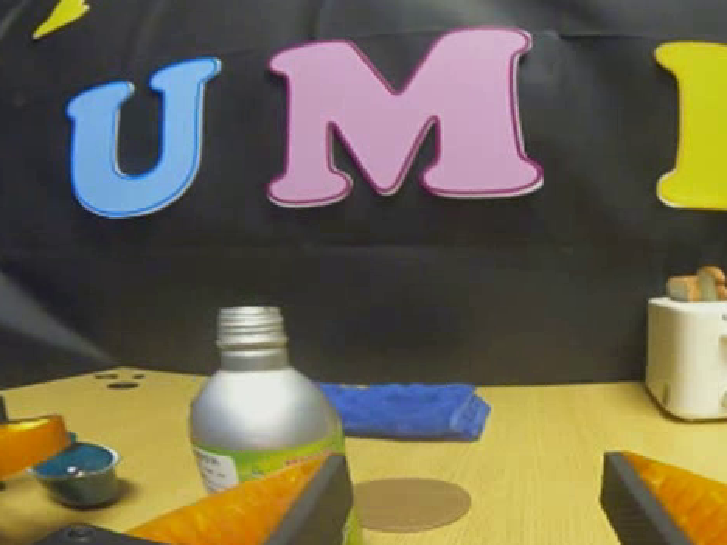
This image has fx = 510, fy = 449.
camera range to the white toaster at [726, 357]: 15.7 in
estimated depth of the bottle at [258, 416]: 7.0 in
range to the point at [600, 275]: 23.5 in
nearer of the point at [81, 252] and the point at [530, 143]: the point at [530, 143]
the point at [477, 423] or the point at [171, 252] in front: the point at [477, 423]
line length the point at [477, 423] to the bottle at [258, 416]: 14.3 in
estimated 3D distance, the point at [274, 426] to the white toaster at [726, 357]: 17.5 in
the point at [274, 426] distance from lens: 7.0 in
